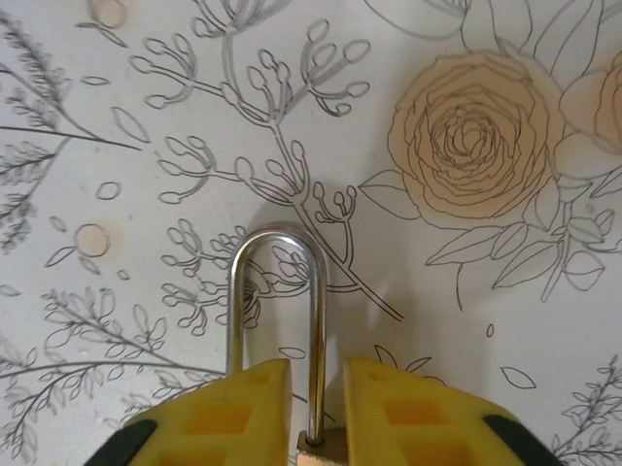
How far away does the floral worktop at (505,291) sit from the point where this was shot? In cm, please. 9.3 cm.
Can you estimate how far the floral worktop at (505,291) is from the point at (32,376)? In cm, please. 12.7 cm.
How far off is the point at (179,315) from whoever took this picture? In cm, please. 9.8 cm.
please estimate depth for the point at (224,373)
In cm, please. 10.0 cm.
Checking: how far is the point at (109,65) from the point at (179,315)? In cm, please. 6.3 cm.
